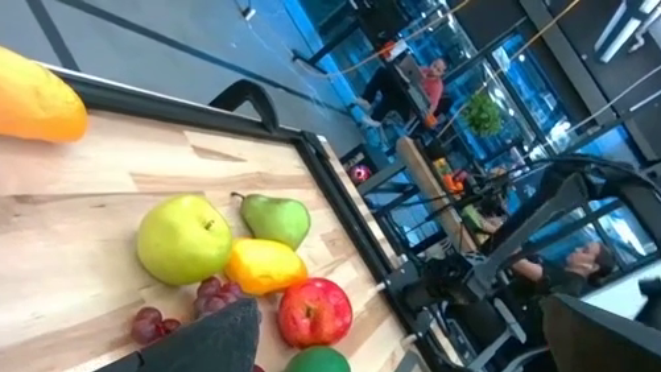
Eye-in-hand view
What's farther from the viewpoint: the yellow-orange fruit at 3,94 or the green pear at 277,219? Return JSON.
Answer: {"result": "green pear"}
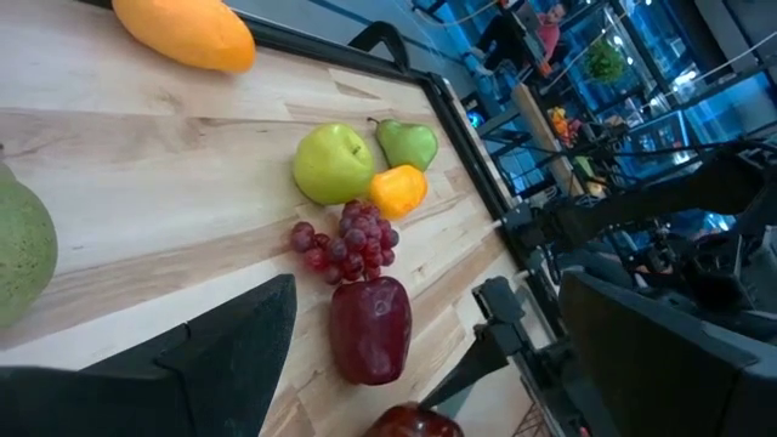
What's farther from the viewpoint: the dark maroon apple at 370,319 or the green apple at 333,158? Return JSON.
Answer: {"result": "green apple"}
